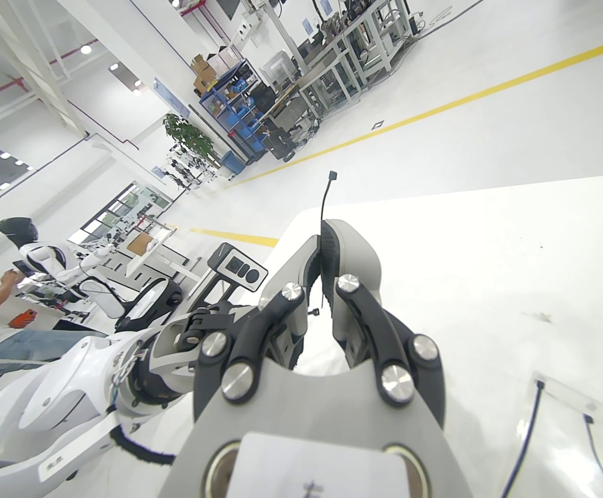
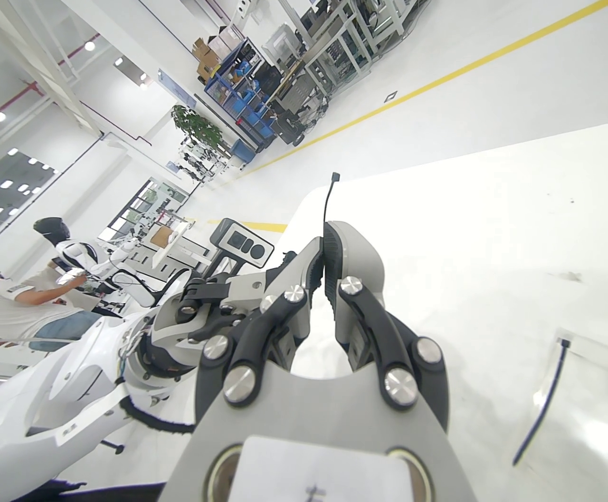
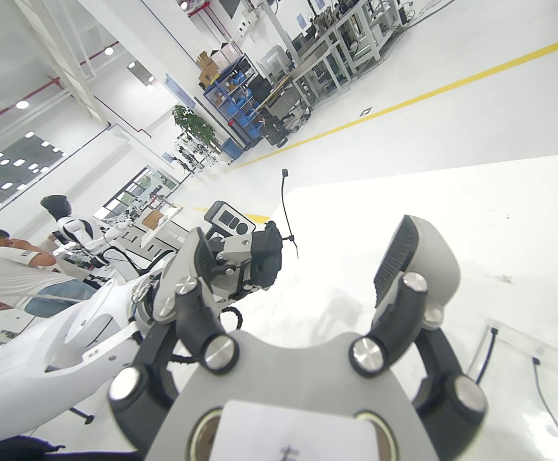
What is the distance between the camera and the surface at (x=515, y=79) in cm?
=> 124
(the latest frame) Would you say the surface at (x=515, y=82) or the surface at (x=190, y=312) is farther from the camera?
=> surface at (x=515, y=82)
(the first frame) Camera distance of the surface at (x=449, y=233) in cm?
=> 31
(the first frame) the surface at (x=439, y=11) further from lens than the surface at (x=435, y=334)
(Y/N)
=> Y.
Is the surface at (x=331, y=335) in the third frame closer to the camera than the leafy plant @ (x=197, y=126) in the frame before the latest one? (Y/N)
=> Y.
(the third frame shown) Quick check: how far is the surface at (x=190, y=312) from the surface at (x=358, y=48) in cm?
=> 425
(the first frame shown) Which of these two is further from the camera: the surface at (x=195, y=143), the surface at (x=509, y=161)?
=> surface at (x=195, y=143)
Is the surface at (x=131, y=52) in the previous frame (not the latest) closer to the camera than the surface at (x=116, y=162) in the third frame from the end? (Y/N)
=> Y.
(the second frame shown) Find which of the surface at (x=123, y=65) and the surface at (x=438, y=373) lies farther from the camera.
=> surface at (x=123, y=65)
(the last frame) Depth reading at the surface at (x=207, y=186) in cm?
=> 529
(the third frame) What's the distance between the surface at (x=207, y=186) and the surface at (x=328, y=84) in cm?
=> 384
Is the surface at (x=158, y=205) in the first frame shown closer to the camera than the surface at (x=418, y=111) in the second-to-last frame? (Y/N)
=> N.
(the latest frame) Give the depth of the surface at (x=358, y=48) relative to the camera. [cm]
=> 314
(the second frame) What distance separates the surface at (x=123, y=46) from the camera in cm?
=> 373
